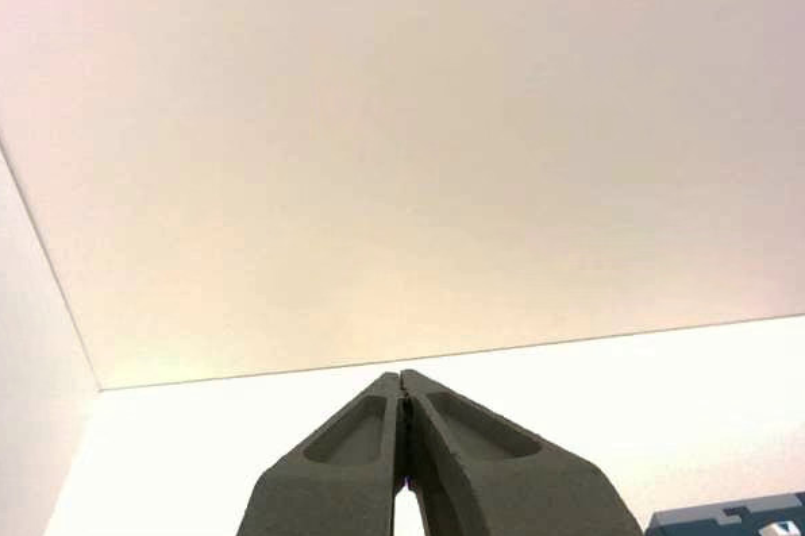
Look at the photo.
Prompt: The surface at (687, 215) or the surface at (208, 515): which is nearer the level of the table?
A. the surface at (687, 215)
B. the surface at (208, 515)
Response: B.

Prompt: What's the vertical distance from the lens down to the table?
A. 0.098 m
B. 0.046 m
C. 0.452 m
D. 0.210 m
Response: C.

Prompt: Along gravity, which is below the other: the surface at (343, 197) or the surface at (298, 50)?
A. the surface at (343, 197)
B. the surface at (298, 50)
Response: A.

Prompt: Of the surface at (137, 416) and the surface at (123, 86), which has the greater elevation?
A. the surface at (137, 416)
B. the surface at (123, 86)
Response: B.

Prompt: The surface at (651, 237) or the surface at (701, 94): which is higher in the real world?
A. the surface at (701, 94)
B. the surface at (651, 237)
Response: A.

